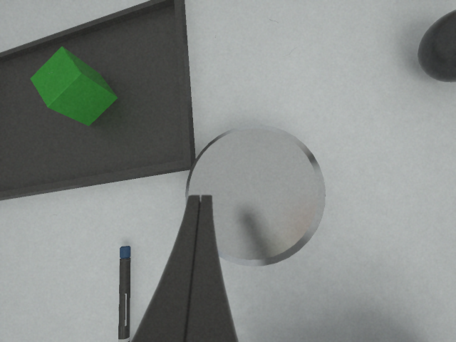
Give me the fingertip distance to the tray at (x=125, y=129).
14.3 cm
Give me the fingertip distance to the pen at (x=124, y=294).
12.8 cm
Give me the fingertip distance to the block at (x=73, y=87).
15.6 cm
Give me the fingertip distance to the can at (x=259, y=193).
4.8 cm
